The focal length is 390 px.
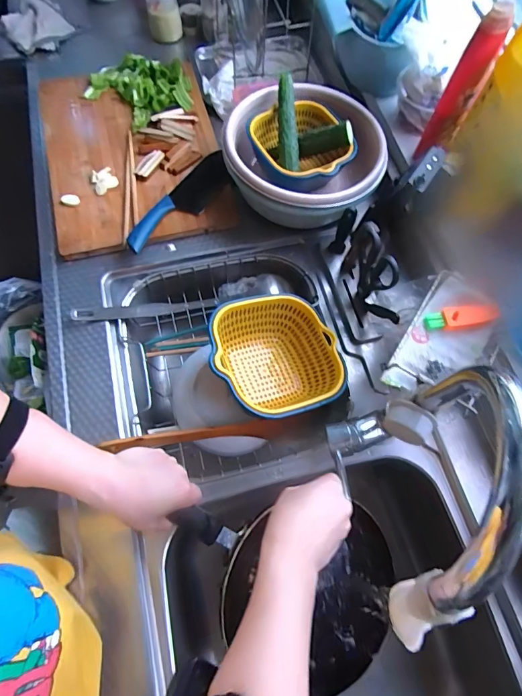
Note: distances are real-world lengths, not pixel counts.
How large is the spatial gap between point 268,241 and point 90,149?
1.453 feet

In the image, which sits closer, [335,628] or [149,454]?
[149,454]

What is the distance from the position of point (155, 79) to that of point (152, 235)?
0.352 meters

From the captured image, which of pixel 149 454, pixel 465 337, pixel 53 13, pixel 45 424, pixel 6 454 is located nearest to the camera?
pixel 6 454

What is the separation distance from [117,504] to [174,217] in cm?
45.1

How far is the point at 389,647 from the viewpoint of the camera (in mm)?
659

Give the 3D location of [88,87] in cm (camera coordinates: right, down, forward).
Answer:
(-32.8, -49.6, 74.8)

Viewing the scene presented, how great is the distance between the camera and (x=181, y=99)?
2.422 feet

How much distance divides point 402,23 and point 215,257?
1.553ft

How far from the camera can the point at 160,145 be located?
69.5 cm

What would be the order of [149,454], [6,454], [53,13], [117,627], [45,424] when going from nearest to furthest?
[6,454], [45,424], [149,454], [117,627], [53,13]

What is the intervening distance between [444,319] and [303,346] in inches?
8.09

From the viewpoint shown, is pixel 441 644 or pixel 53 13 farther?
pixel 53 13

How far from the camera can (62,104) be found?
74.3 centimetres

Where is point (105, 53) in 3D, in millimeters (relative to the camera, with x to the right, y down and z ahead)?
(-351, -662, 884)

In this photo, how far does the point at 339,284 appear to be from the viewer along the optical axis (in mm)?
654

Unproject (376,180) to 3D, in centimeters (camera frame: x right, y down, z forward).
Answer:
(17.5, -25.5, 59.7)

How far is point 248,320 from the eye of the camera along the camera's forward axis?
0.590m

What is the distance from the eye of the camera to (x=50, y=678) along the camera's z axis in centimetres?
33.4

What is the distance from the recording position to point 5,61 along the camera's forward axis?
2.713 feet

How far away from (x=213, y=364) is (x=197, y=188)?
1.190 ft

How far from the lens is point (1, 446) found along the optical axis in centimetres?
34.7

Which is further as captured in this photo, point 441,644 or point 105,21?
point 105,21
